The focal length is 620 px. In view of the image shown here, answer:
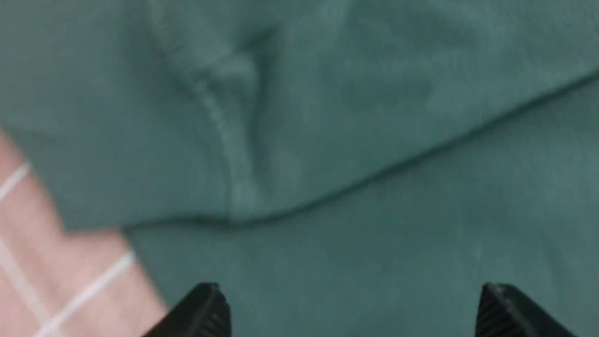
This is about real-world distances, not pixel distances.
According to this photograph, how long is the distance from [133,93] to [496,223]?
10.3 cm

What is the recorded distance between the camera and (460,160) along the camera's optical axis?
0.458ft

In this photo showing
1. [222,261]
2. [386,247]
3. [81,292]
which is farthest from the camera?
[81,292]

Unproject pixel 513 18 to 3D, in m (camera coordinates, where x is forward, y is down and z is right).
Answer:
(0.127, -0.031, 0.045)

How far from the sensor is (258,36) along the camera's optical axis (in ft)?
0.515

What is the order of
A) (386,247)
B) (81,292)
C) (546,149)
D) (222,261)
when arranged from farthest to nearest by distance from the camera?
(81,292) > (222,261) > (386,247) > (546,149)

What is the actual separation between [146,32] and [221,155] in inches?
1.52

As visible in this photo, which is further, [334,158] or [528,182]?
[334,158]

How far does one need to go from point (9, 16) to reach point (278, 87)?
3.43 inches

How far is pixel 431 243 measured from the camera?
0.146m

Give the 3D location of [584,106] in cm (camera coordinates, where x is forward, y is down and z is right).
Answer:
(12.6, -1.3, 5.9)

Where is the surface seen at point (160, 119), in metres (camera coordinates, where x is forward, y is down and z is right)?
(0.173, -0.013, -0.038)

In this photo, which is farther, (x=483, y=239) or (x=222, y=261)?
(x=222, y=261)

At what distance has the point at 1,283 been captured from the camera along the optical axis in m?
0.207

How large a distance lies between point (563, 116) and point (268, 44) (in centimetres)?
7.2

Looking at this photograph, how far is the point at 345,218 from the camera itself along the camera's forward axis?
0.154 metres

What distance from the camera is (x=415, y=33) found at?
13.6cm

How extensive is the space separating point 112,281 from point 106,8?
0.079m

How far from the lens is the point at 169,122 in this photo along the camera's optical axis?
6.75 inches

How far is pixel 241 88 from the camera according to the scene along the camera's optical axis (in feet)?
0.529

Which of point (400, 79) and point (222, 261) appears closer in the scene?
point (400, 79)

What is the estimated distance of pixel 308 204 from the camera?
158mm

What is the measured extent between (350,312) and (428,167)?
0.043 metres
